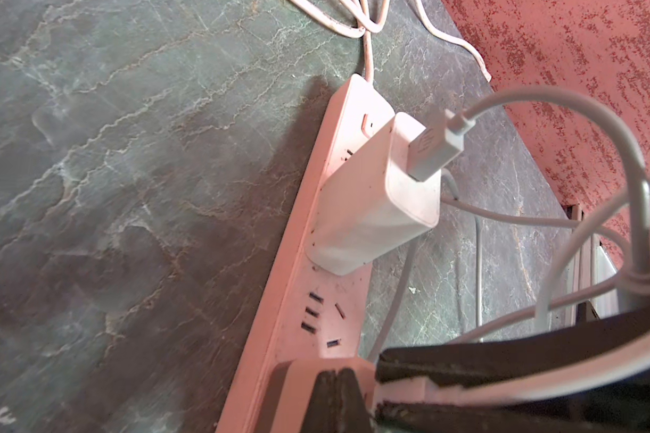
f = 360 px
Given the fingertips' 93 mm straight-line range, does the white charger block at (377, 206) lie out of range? no
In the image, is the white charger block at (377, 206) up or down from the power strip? up
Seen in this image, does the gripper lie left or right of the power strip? right
